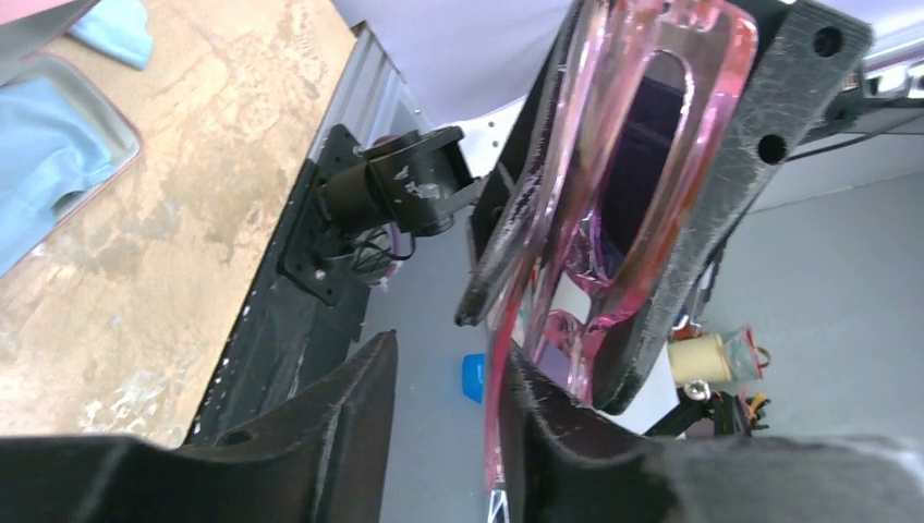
1. Tell me how much farther the gripper must advance to line up with the light blue cloth at <56, 160>. Report lengths in mm. A rough figure will do. Digits only.
138
2. Left or right: which way must the jaws travel to line up with the light blue cloth at <56, 160>?
left
